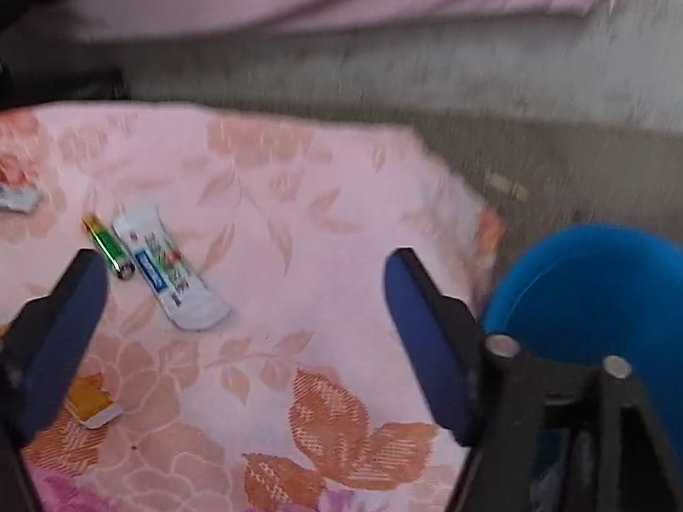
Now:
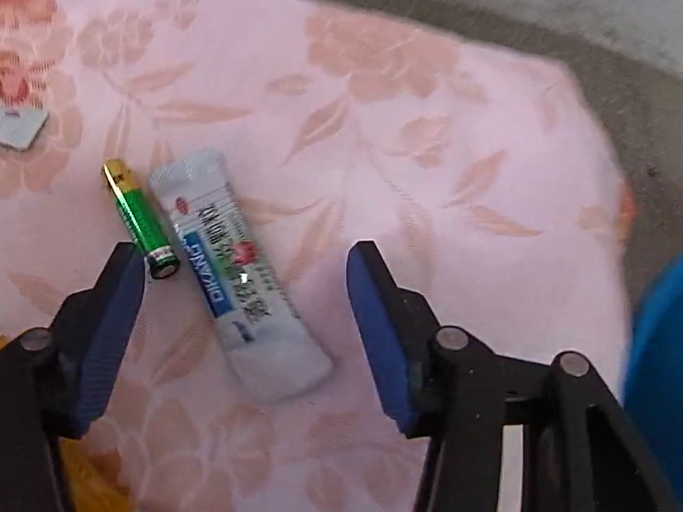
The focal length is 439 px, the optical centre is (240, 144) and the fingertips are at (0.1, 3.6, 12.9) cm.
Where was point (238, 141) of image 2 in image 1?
[166, 198]
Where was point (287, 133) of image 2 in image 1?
[196, 191]
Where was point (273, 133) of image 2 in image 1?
[188, 192]
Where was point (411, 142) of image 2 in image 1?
[276, 189]
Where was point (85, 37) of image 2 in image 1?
[62, 143]
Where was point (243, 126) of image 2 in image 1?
[169, 190]
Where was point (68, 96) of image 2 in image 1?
[54, 180]
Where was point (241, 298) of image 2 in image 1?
[172, 282]
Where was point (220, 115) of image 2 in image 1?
[154, 184]
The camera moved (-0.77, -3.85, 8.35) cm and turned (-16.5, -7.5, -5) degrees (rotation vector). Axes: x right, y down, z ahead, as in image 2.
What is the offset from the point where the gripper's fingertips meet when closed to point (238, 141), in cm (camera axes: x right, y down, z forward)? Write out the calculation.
In image 1: (166, 198)
Lens distortion: small
With the camera's turn undone = (166, 198) rotated by (16.5, 7.5, 5) degrees = (225, 67)
Disparity in y = 67 - 141 = -74 px
Pixels from centre = 67 - 144 = -77 px
Depth = (focal length · move down - pixels from centre · move ahead) / disparity = (439 · (-3.85) - (-77) · 8.35) / (-74) = (-1690.15 - (-642.95)) / (-74) = -1047.2 / (-74) = 14.2 cm
Right of the camera = (x - centre x) · depth / focal length = (238 - 240) · 14.2 / 439 = -0.1 cm
Down from the camera = (y - centre y) · depth / focal length = (141 - 144) · 14.2 / 439 = -0.1 cm
Offset = (right, down, depth) - fingertips = (-0.1, -0.1, 14.2) - (0.1, 3.6, 12.9) = (-0.2, -3.7, 1.3) cm
Between the fingers? no
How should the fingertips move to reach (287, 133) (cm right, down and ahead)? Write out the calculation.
In image 1: (196, 191)
Lens distortion: small
With the camera's turn undone = (196, 191) rotated by (16.5, 7.5, 5) degrees = (255, 62)
Disparity in y = 62 - 133 = -71 px
Pixels from centre = 62 - 144 = -82 px
Depth = (focal length · move down - pixels from centre · move ahead) / disparity = (439 · (-3.85) - (-82) · 8.35) / (-71) = (-1690.15 - (-684.7)) / (-71) = -1005.45 / (-71) = 14.2 cm
Right of the camera = (x - centre x) · depth / focal length = (287 - 240) · 14.2 / 439 = 1.5 cm
Down from the camera = (y - centre y) · depth / focal length = (133 - 144) · 14.2 / 439 = -0.4 cm
Offset = (right, down, depth) - fingertips = (1.5, -0.4, 14.2) - (0.1, 3.6, 12.9) = (1.4, -4.0, 1.3) cm
Between the fingers? no
